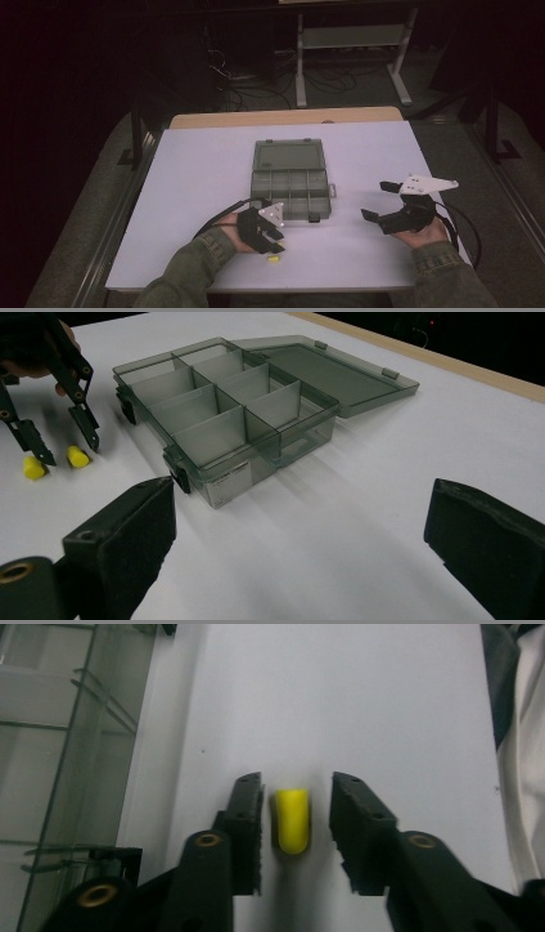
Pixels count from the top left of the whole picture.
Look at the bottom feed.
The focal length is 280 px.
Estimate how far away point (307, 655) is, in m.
0.133
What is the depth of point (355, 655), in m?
0.135
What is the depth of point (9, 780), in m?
0.109
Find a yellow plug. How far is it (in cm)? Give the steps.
Position in the image: (292, 819)
Edges: (292, 789), (295, 854)
Size in pixels = sqrt((295 - 292)^2 + (854 - 789)^2) = 65 px
Real size ≈ 2.5 cm
Depth = focal length * real size / size in pixels = 280 * 2.5 / 65 = 10.8 cm
